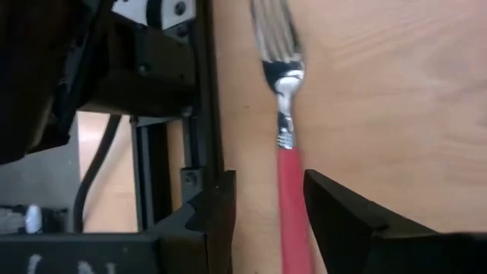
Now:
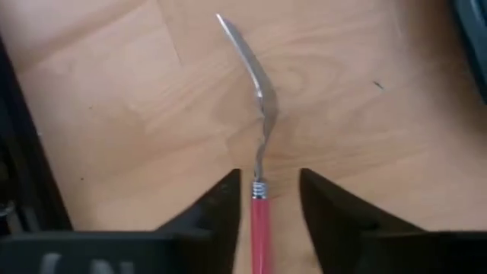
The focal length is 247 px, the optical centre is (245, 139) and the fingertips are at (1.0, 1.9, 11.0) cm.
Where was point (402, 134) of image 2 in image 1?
out of view
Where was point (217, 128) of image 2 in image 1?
[429, 81]
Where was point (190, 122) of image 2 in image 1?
[394, 68]
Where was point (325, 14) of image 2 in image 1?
out of view
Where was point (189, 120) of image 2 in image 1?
[393, 65]
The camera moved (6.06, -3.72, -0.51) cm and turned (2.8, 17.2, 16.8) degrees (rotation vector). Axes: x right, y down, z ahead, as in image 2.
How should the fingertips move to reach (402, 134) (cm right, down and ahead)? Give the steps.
Match in image 1: out of view, so can't triangulate
Depth ≈ 13.6 cm
Right of the camera ≈ 8.8 cm
Down from the camera ≈ -0.3 cm
From the fingertips = (right, down, depth) - fingertips = (8.8, -0.3, 13.6) - (1.0, 1.9, 11.0) = (7.8, -2.2, 2.6) cm
Is that point where the fingertips would close? no
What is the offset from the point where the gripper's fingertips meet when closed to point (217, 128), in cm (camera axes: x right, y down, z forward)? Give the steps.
Match in image 1: (429, 81)
Lens distortion: small
Corrected for the turn = (429, 81) rotated by (-2.8, -17.2, -16.8) degrees = (314, 68)
Shift in x = 314 - 217 = 97 px
Pixels from centre = 314 - 245 = 69 px
Depth = (focal length * move right - pixels from centre * move ahead) / shift = (247 * 6.06 - 69 * (-0.51)) / 97 = (1496.82 - (-35.19)) / 97 = 1532.01 / 97 = 15.8 cm
Right of the camera = (x - centre x) * depth / focal length = (217 - 245) * 15.8 / 247 = -1.8 cm
Down from the camera = (y - centre y) * depth / focal length = (128 - 139) * 15.8 / 247 = -0.7 cm
From the fingertips = (right, down, depth) - fingertips = (-1.8, -0.7, 15.8) - (1.0, 1.9, 11.0) = (-2.8, -2.6, 4.8) cm
Is that point where the fingertips would close? no
